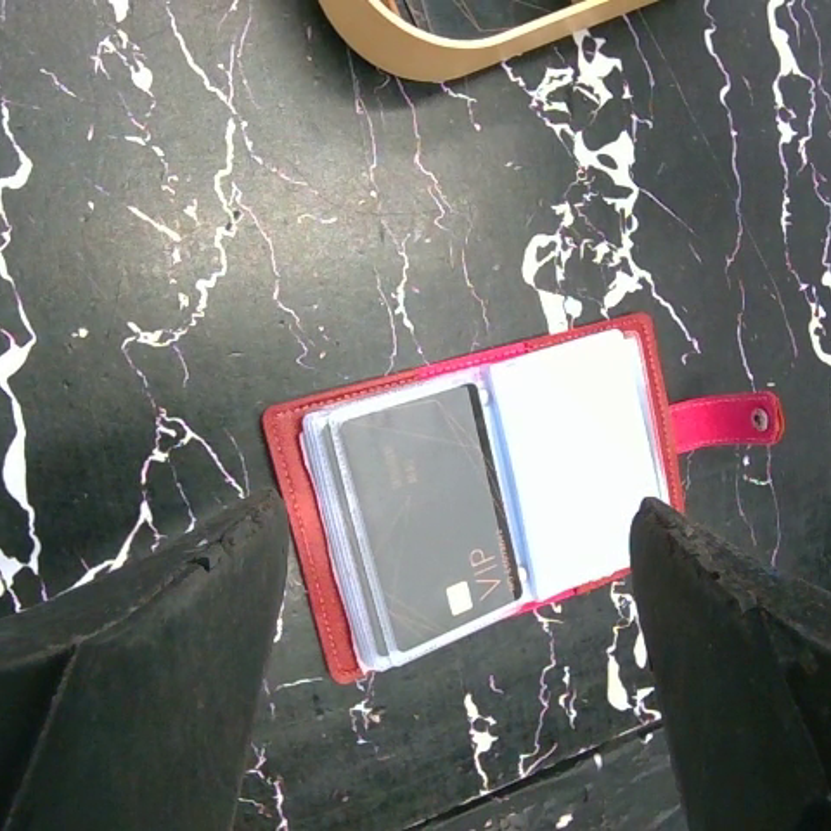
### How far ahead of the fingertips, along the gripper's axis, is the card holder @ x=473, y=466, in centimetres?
8.1 centimetres more.

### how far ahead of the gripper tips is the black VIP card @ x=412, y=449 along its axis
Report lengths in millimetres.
About 78 millimetres, forward only.

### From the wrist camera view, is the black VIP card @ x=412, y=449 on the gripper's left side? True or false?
true

